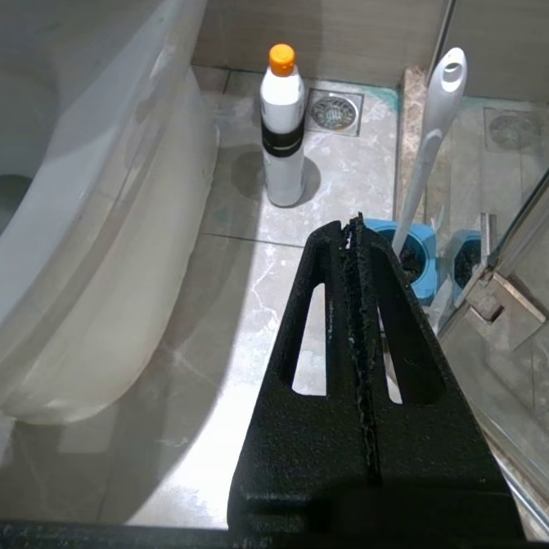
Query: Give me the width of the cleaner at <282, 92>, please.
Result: Around 5.4 cm, I'd say.
